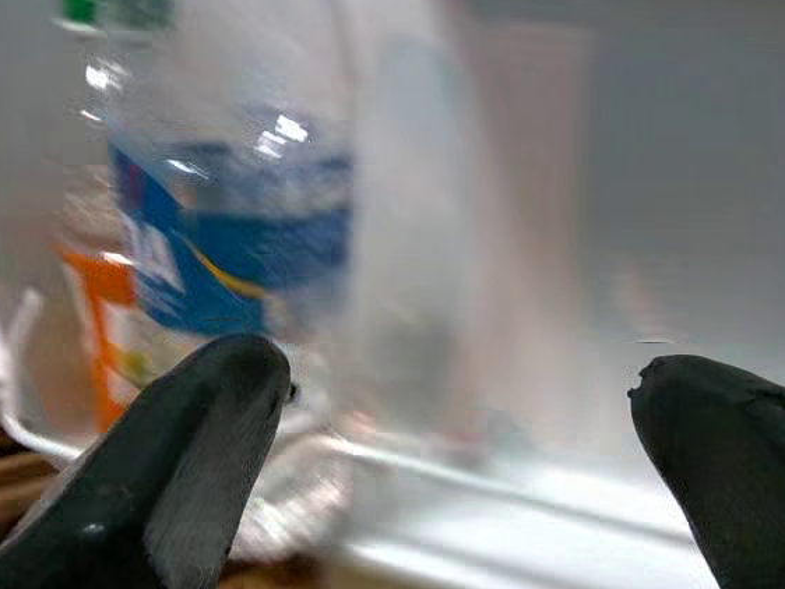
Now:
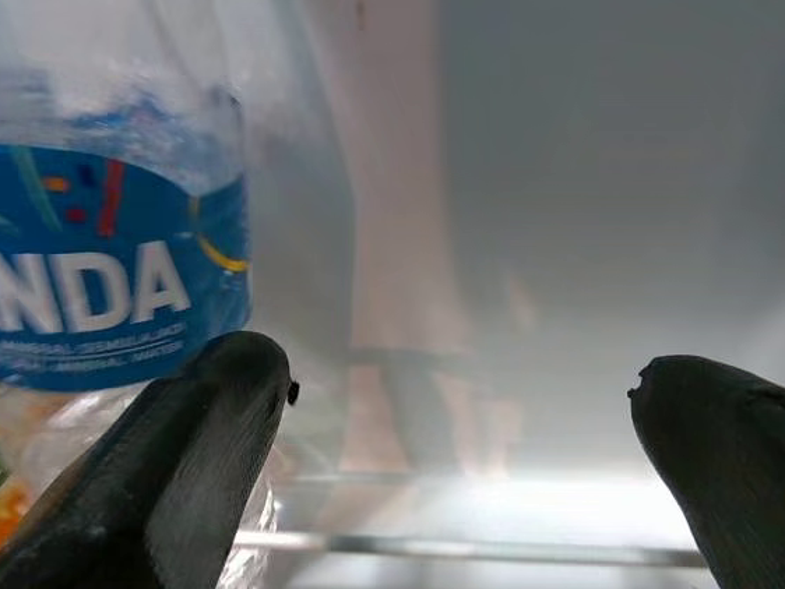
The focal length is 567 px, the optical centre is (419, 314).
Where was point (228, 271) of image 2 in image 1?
moved
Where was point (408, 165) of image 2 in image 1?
[546, 207]
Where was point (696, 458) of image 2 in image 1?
on the gripper
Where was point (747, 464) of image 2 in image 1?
on the gripper
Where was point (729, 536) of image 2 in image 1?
on the gripper
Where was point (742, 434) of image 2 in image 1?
on the gripper
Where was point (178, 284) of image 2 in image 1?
moved
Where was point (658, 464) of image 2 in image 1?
on the gripper
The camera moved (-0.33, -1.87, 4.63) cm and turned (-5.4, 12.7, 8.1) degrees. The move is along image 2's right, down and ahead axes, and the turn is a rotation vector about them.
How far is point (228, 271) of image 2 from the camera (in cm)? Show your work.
Same point in image 1: it moved, so can't triangulate
Depth ≈ 11.4 cm
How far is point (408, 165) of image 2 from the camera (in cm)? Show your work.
Same point in image 1: (546, 207)
Lens distortion: small
Without the rotation = (546, 207) rotated by (5.4, -12.7, -8.1) degrees = (400, 145)
Parallax in y = 145 - 165 = -20 px
Pixels from centre = 145 - 314 = -169 px
Depth = (focal length * move down - pixels from centre * move ahead) / parallax = (567 * (-1.87) - (-169) * 4.63) / (-20) = (-1060.29 - (-782.47)) / (-20) = -277.82 / (-20) = 13.9 cm
